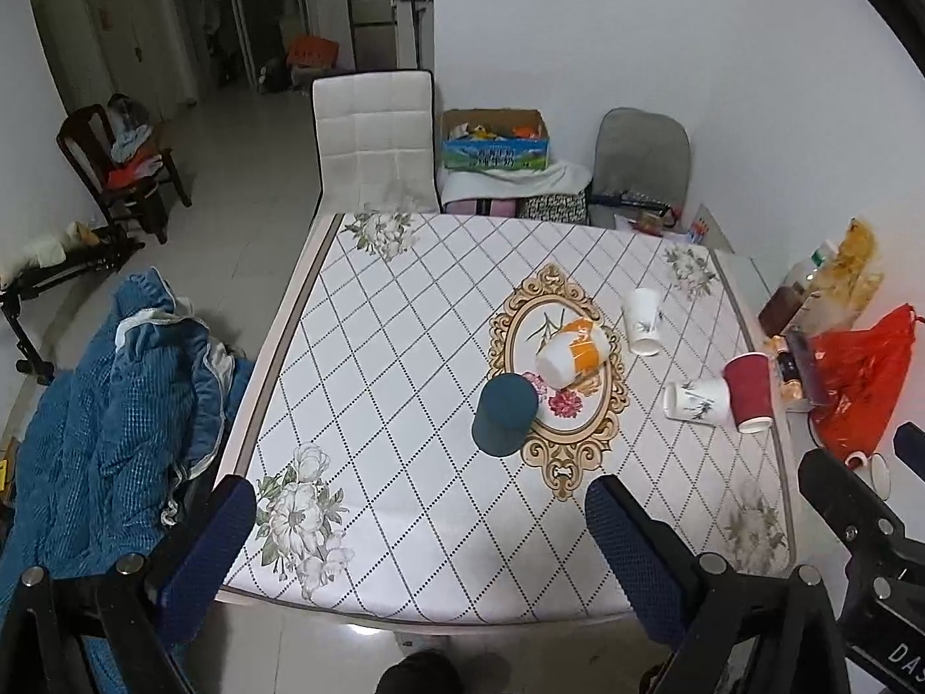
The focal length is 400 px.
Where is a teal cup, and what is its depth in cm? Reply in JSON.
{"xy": [505, 413], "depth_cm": 41.5}
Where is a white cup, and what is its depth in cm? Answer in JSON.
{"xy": [643, 321], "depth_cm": 53.4}
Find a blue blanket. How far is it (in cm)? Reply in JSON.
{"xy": [108, 433], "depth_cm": 74.6}
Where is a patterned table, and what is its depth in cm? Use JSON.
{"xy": [403, 334], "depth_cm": 59.7}
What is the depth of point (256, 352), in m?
1.48
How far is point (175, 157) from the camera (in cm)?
259.4
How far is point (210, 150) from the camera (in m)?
2.57
